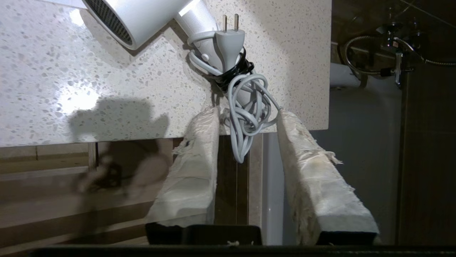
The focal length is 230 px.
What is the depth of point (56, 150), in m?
0.693
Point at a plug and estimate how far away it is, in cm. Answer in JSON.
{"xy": [230, 38], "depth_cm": 22.9}
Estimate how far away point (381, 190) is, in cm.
99.4
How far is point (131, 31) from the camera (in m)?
0.197
